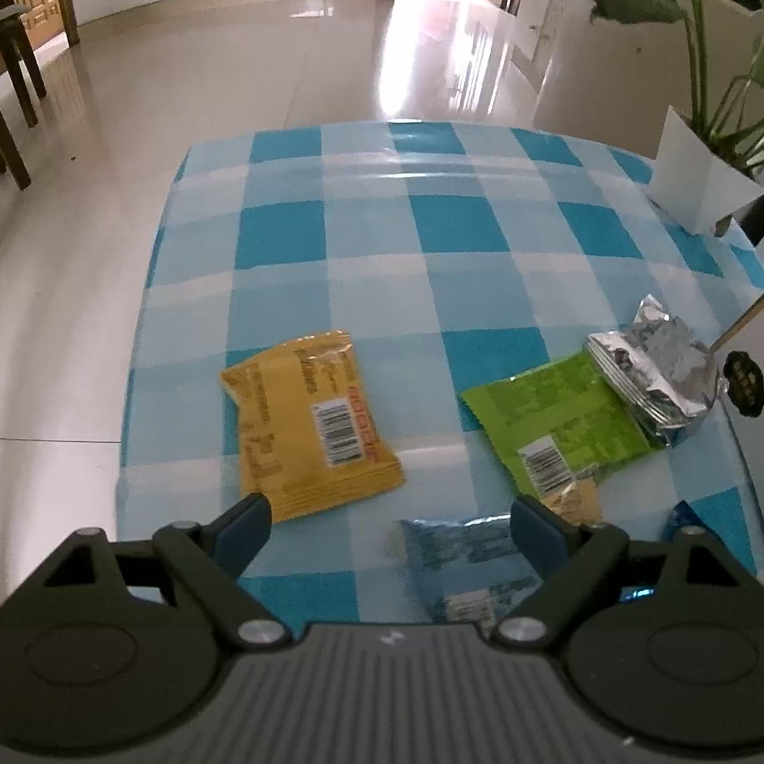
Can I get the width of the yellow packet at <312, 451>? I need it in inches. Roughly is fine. I'd say 2 inches.
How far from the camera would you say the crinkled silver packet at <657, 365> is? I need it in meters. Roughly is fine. About 0.18 meters from the camera.
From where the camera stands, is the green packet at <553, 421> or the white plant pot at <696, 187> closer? The closer one is the green packet.
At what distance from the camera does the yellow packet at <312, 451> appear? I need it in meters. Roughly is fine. 0.18 meters, roughly.
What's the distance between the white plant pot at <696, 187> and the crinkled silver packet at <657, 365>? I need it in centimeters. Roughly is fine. roughly 22 centimeters
